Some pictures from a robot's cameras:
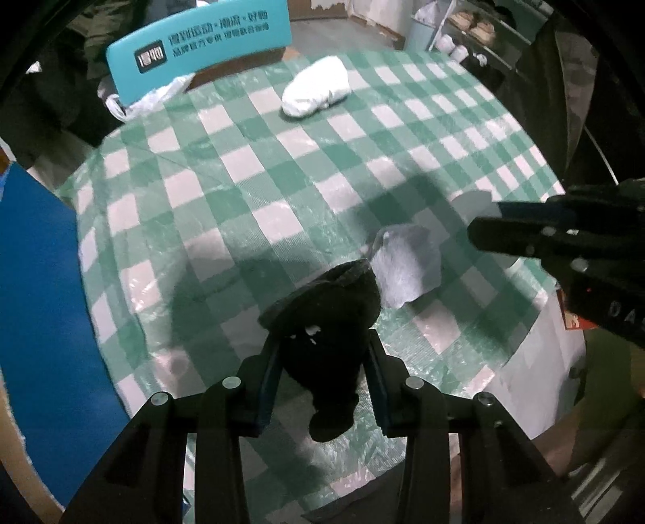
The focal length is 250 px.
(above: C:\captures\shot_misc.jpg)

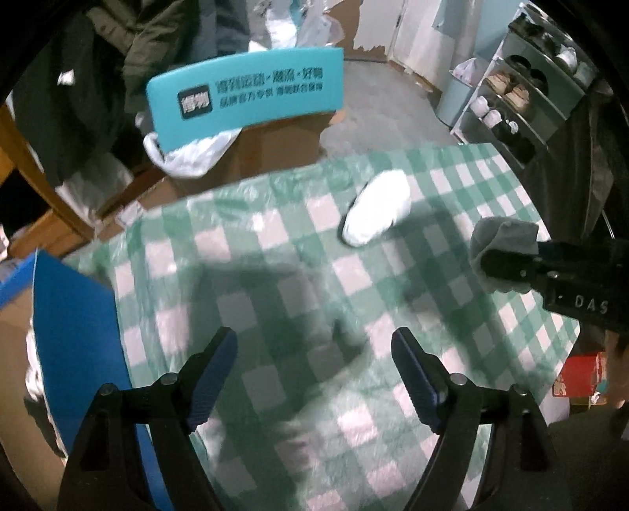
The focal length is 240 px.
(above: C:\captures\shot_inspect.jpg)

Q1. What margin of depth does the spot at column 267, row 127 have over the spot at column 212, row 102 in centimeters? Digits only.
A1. 9.2

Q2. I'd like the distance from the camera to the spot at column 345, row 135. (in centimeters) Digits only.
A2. 82.1

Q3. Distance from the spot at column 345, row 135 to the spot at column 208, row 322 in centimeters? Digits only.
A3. 86.3

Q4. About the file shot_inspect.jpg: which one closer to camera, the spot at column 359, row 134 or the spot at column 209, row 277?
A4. spot at column 209, row 277

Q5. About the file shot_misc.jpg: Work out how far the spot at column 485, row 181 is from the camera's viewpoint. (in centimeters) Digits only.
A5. 23.5

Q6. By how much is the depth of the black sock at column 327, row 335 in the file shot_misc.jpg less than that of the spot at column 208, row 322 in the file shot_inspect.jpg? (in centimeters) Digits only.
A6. 8.9

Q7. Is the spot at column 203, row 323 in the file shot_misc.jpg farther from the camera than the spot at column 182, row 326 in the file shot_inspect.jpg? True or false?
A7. false

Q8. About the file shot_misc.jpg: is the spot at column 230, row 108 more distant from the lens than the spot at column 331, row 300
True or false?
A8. true

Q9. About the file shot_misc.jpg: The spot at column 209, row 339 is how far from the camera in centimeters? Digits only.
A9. 14.9

